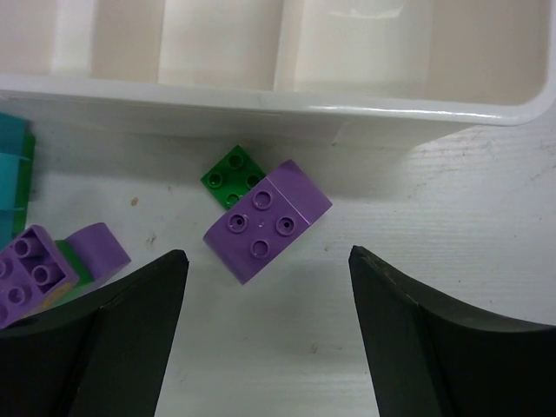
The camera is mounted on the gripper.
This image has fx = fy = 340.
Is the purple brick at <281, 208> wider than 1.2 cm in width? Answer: Yes
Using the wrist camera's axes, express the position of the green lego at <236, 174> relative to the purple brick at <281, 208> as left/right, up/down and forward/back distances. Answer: 2.6 cm to the left, then 2.0 cm up, then 4.4 cm forward
